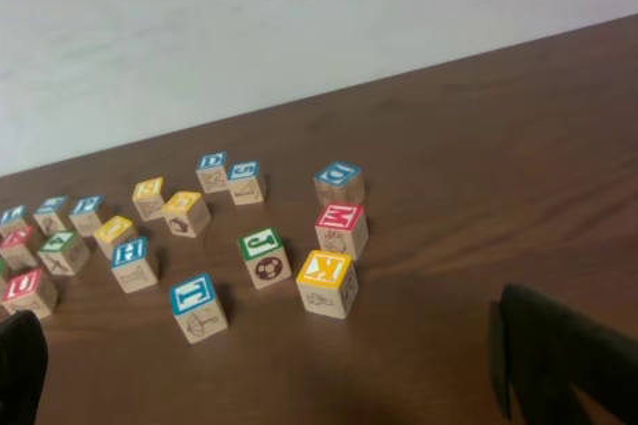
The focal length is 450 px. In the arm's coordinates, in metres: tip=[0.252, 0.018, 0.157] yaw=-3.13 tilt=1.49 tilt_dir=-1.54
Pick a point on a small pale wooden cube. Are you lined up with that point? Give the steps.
Small pale wooden cube: at (187, 216)
Going straight down, the gripper lands: below the image
Offset right in the image: about -0.100 m
Offset up in the image: about 0.268 m
Image right, in the arm's axes = (cos(yaw), sin(yaw)) = (cos(-3.13), sin(-3.13)) = (-1.000, -0.012)
Image up, in the arm's axes = (-sin(yaw), cos(yaw)) = (0.012, -1.000)
Move = offset right * image right + offset up * image up = -0.100 * (-1.000, -0.012) + 0.268 * (0.012, -1.000) = (0.103, -0.267) m
Target = tip + move = (0.252, 0.018) + (0.103, -0.267) = (0.355, -0.249) m
Distance to move = sqrt(0.103^2 + (-0.267)^2) = 0.286 m
Lined up (within 0.02 m)? 0.286 >= 0.02, so no
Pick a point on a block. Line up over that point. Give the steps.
Block: at (197, 308)
Going straight down, the gripper lands: below the image
Offset right in the image: about -0.077 m
Offset up in the image: about 0.152 m
Image right, in the arm's axes = (cos(yaw), sin(yaw)) = (cos(-3.13), sin(-3.13)) = (-1.000, -0.012)
Image up, in the arm's axes = (-sin(yaw), cos(yaw)) = (0.012, -1.000)
Move = offset right * image right + offset up * image up = -0.077 * (-1.000, -0.012) + 0.152 * (0.012, -1.000) = (0.079, -0.151) m
Target = tip + move = (0.252, 0.018) + (0.079, -0.151) = (0.331, -0.133) m
Distance to move = sqrt(0.079^2 + (-0.151)^2) = 0.170 m
Already lined up (within 0.02 m)? 0.170 >= 0.02, so no
